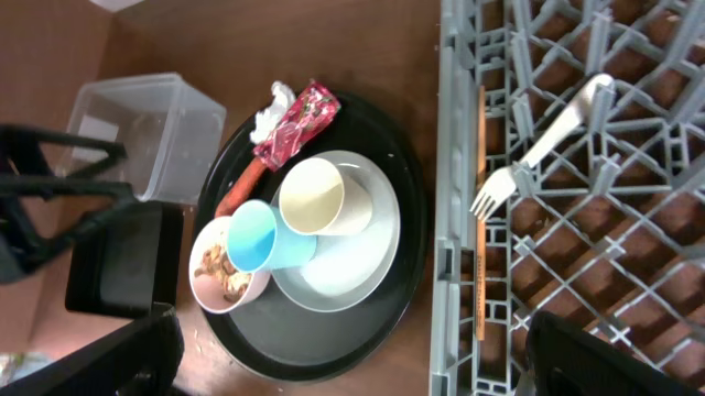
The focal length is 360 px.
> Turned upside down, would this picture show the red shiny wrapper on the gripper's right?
yes
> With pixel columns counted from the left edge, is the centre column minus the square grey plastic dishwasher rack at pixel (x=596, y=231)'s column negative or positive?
negative
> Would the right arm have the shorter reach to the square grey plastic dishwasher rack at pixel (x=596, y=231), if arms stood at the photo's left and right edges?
yes
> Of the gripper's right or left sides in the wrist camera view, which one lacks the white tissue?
right
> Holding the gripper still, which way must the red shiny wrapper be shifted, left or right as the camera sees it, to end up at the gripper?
right
